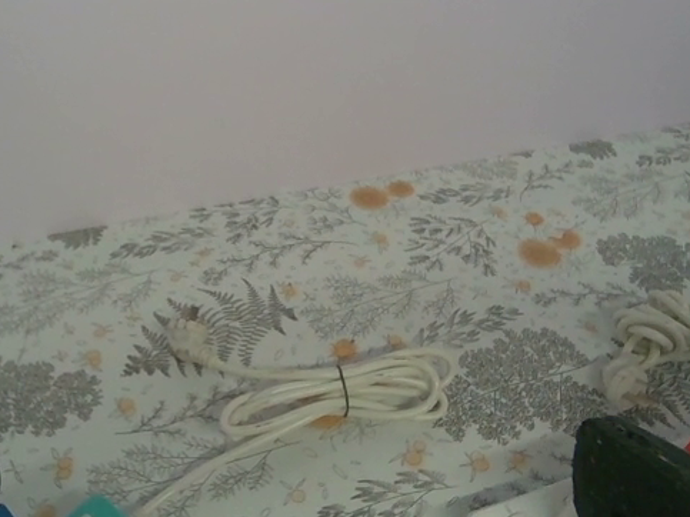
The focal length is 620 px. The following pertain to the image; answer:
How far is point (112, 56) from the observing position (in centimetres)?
49.8

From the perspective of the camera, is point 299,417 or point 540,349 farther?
point 540,349

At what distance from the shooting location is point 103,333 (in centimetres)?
51.4

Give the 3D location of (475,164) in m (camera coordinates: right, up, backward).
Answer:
(0.149, 0.110, -0.740)

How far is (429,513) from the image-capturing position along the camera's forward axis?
433 mm

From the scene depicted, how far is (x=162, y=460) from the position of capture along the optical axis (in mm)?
439

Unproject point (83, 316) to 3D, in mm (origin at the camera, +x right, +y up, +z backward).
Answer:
(-231, -52, -526)

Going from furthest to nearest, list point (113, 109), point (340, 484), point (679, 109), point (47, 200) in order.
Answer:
point (679, 109)
point (47, 200)
point (113, 109)
point (340, 484)

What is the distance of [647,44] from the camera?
2.355 feet

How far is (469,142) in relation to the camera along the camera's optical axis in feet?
2.366

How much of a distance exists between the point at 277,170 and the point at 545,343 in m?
0.307

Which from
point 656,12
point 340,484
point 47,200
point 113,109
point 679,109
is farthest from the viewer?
point 679,109

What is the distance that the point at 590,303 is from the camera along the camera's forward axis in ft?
1.943

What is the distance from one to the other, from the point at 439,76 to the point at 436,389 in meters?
0.331

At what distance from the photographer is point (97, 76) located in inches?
19.89

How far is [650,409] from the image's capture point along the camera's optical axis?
1.684 feet

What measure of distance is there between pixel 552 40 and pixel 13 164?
55.4cm

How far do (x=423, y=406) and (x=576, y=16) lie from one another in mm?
439

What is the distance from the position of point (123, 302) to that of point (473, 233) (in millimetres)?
353

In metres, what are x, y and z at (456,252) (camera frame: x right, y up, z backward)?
(0.107, 0.007, -0.627)

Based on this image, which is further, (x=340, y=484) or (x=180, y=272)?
(x=180, y=272)

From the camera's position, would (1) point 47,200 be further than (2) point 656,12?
No

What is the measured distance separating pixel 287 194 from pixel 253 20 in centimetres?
20.2
